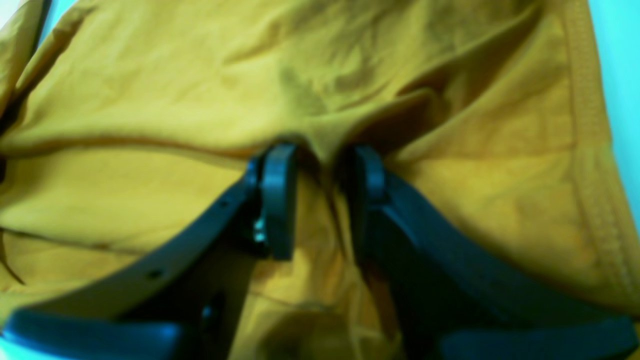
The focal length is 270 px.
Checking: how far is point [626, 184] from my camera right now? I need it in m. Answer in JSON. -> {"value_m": 0.086}
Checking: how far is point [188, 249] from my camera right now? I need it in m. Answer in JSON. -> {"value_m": 0.064}
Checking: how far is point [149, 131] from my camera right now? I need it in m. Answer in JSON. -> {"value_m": 0.134}
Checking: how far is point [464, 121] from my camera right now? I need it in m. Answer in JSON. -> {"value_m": 0.098}
